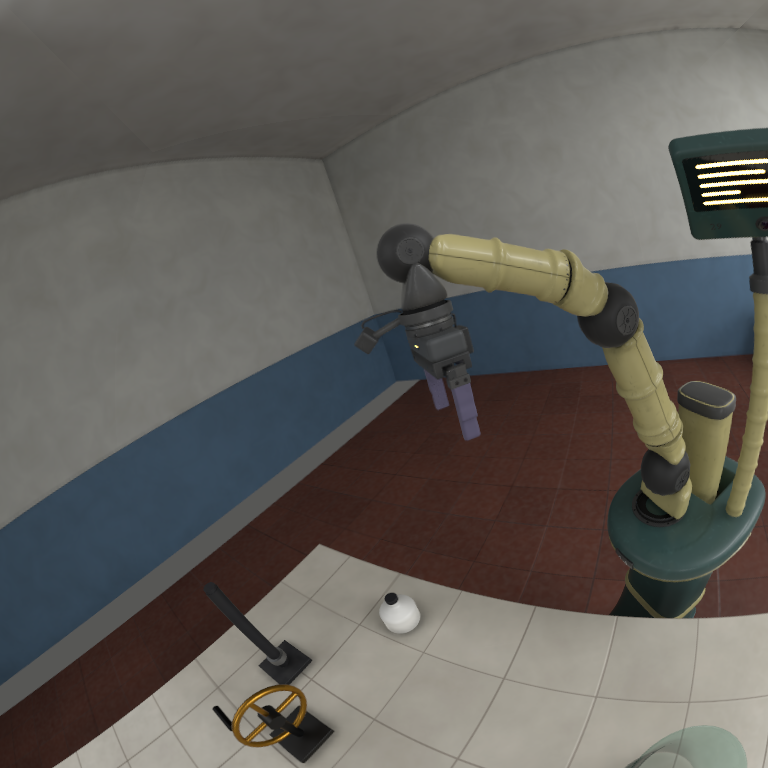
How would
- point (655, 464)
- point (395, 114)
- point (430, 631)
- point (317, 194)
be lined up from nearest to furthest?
1. point (655, 464)
2. point (430, 631)
3. point (395, 114)
4. point (317, 194)

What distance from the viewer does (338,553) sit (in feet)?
3.732

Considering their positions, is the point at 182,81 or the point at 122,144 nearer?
the point at 182,81

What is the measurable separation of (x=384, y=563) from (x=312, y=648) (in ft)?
4.812

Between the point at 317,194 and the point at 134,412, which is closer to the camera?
the point at 134,412

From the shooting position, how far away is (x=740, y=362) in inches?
94.92

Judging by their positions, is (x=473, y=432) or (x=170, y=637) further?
(x=170, y=637)

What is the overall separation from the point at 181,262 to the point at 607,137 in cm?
492.7

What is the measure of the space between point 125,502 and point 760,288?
396.0cm

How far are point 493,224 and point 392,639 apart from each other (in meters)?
4.334

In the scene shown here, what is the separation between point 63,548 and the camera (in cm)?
187.8

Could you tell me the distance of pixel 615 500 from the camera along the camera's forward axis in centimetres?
65.1

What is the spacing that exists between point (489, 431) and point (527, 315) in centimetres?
175.6

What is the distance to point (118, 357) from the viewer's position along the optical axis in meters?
2.565

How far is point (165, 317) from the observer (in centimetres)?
296.0

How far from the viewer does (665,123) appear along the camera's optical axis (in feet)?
6.712

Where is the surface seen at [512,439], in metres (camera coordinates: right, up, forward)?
(1.212, -0.524, 3.054)

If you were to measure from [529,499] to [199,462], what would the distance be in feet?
10.228

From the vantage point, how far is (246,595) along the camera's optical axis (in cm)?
209.5

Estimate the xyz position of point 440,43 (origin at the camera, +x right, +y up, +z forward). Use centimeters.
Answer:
(56.2, 338.7, 217.4)

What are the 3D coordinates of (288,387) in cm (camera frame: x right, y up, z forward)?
(-118.4, -4.3, 414.1)

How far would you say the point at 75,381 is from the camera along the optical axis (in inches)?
87.07

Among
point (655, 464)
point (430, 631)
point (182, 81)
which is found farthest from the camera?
point (182, 81)
